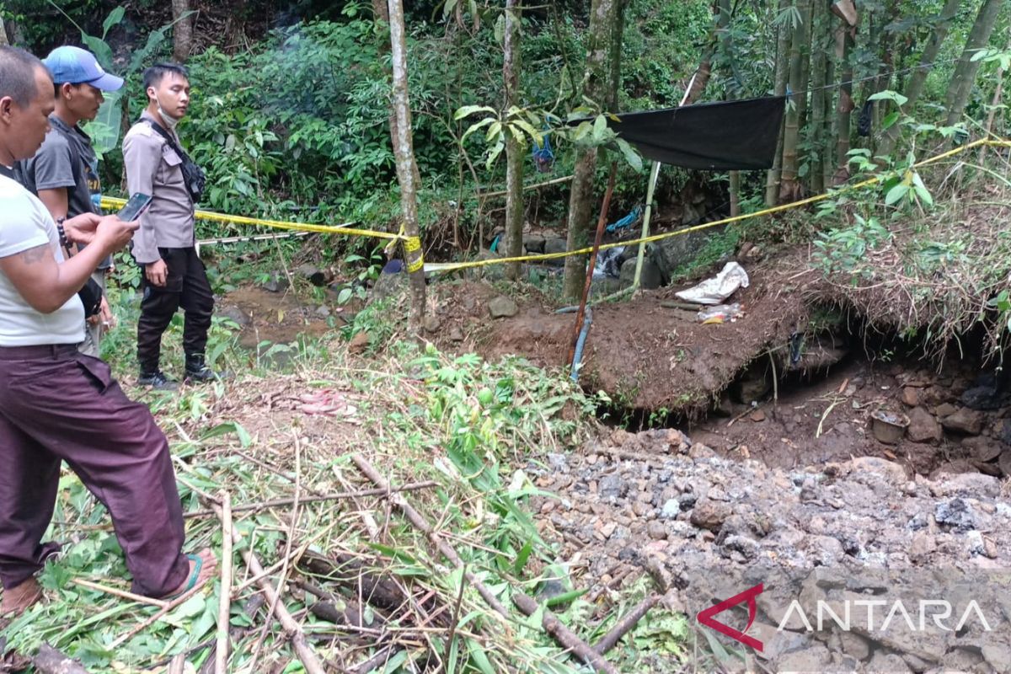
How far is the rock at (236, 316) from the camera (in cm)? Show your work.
Endpoints: (220, 308), (250, 323)
True size: about 32.5 cm
Size in the image = sqrt((250 - 220)^2 + (323 - 308)^2) = 34 px
Focal length: about 720 px
Distance = focal length * true size / size in the image = 720 * 32.5 / 34 = 688.2 cm
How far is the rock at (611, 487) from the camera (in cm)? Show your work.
Endpoints: (598, 486), (629, 486)
True size: about 15.3 cm
Size in the image = 629 - 598 = 31 px
Distance = focal length * true size / size in the image = 720 * 15.3 / 31 = 355.4 cm
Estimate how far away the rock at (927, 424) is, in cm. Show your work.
Endpoints: (922, 407), (922, 442)
True size: about 24.5 cm
Size in the image = 442 - 407 = 35 px
Distance = focal length * true size / size in the image = 720 * 24.5 / 35 = 504.0 cm
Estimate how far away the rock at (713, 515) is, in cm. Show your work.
Endpoints: (695, 503), (731, 514)
True size: about 16.6 cm
Size in the image = sqrt((731 - 695)^2 + (514 - 503)^2) = 38 px
Distance = focal length * true size / size in the image = 720 * 16.6 / 38 = 314.5 cm
